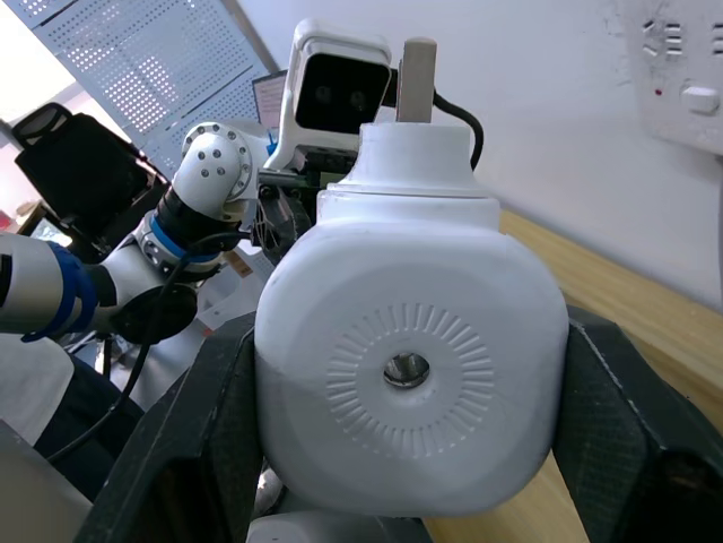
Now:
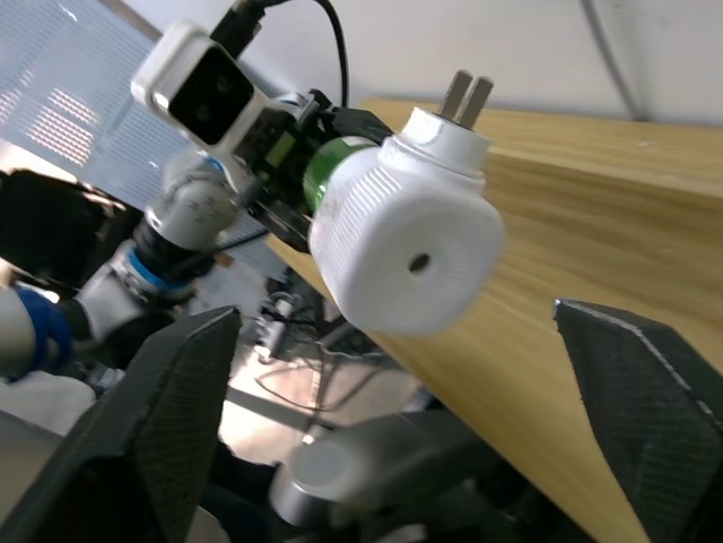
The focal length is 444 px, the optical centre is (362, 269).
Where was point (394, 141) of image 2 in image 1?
moved
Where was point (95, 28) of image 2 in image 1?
[206, 20]
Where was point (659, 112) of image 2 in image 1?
out of view
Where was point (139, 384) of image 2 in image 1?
on the gripper
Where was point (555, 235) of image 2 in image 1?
hidden
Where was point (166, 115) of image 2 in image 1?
moved
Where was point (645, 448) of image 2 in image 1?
on the gripper
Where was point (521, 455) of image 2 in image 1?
out of view
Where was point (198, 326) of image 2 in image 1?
on the gripper
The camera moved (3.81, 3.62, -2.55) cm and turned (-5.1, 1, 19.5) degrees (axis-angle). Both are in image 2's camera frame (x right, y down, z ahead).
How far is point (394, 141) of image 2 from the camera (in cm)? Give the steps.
Same point in image 1: it moved, so can't triangulate
Depth by eye ≈ 14.2 cm
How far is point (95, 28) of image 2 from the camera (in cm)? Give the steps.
Same point in image 1: (206, 20)
Lens distortion: small
Corrected for the turn = (206, 20) rotated by (5.1, -1, -19.5) degrees = (104, 37)
Disparity in x = 104 − 95 = 9 px, too small to triangulate
Depth by eye ≈ 102.3 cm
